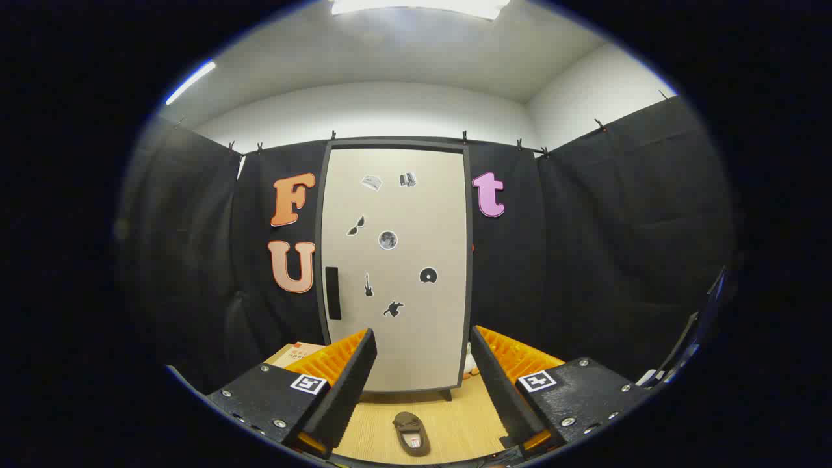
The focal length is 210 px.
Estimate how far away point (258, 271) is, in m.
0.961
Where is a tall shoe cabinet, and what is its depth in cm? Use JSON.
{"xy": [396, 266], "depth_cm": 47.4}
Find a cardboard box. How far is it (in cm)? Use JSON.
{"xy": [296, 354], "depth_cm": 63.5}
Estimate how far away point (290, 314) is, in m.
0.975
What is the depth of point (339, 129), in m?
1.170
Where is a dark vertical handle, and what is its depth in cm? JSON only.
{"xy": [333, 293], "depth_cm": 42.6}
